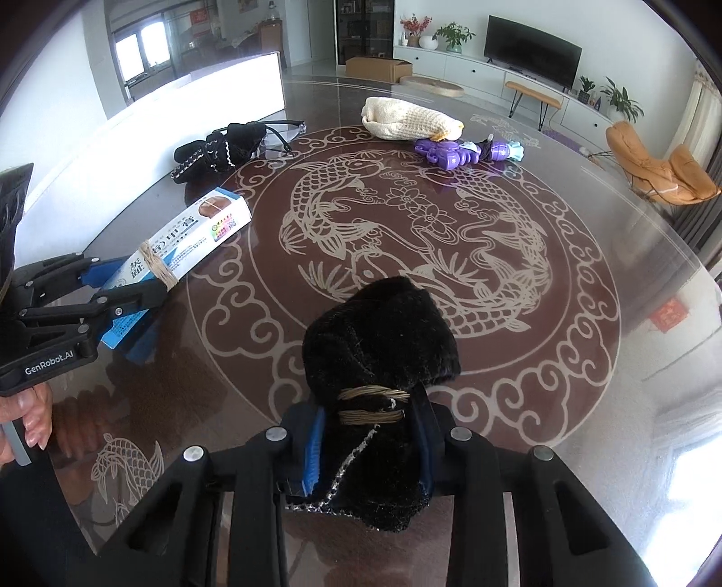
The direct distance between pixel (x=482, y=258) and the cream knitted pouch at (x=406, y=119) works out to 163 millimetres.
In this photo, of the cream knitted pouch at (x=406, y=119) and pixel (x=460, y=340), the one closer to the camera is pixel (x=460, y=340).
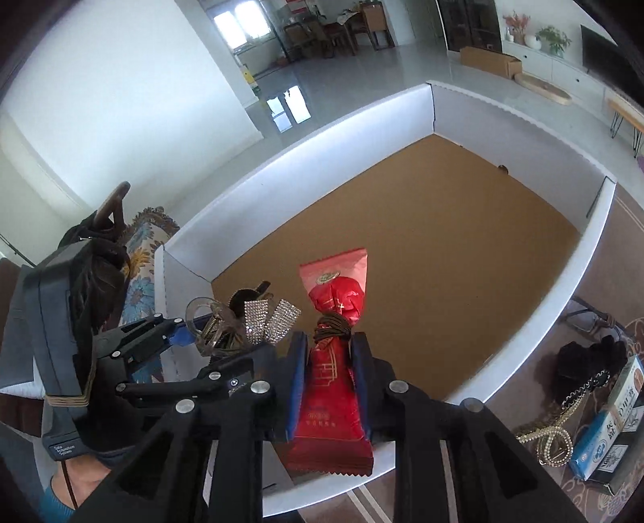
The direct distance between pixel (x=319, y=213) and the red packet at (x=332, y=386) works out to 248 millimetres.
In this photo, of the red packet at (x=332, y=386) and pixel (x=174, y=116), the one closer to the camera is the red packet at (x=332, y=386).
